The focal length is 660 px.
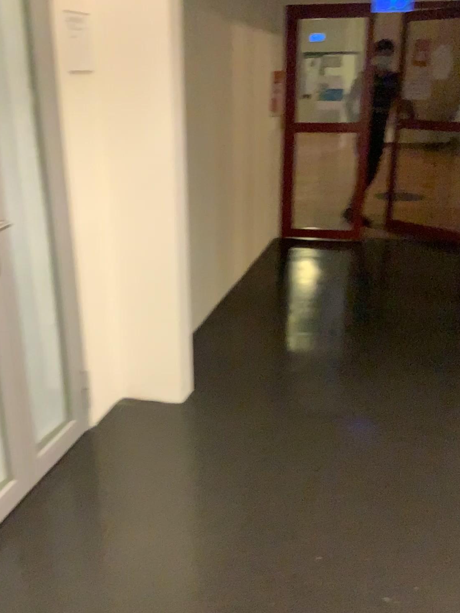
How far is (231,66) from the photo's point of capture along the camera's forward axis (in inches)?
171

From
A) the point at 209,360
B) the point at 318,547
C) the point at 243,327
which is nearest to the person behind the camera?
the point at 318,547

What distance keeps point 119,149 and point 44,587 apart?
1724 mm

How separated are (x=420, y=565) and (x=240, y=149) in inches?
125

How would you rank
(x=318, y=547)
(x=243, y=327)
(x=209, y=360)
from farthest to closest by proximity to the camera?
(x=243, y=327)
(x=209, y=360)
(x=318, y=547)

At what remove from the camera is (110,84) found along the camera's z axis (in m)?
2.70

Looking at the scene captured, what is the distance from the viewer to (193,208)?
3.14 m

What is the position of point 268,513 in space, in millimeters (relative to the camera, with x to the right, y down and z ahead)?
(139, 748, 2379)

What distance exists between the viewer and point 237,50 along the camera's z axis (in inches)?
172

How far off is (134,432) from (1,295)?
968mm

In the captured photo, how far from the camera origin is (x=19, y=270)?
8.13 feet

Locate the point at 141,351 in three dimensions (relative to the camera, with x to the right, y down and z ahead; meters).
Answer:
(-0.43, 0.22, 3.22)

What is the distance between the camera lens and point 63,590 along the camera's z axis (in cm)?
202

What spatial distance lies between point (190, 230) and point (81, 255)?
1.73 ft

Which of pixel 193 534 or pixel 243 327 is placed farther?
pixel 243 327

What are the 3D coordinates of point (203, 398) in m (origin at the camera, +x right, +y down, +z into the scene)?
(-0.13, 0.45, 3.24)

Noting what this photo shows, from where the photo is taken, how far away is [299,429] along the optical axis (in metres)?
2.95

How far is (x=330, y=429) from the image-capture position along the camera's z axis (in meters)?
2.95

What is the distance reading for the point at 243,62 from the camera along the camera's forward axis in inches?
177

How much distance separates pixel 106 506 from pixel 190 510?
311 mm

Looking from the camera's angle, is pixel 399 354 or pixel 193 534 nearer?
pixel 193 534

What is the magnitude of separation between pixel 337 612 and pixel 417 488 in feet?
2.42
